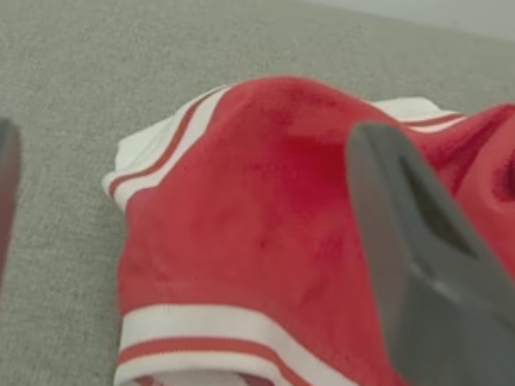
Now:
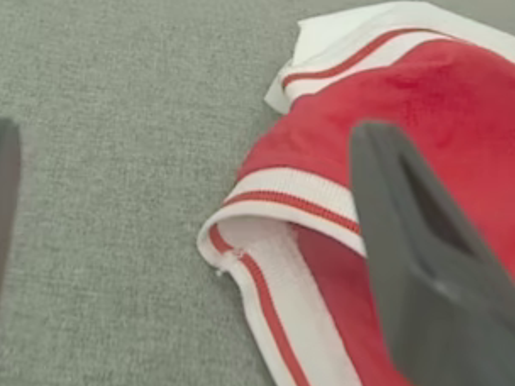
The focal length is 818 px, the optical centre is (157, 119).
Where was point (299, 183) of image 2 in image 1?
hidden
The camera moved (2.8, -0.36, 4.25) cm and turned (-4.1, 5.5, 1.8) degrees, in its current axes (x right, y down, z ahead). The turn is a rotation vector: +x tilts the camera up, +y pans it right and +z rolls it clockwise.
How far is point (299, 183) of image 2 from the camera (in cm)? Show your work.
Match in image 1: hidden, so can't triangulate
Depth ≈ 21.1 cm
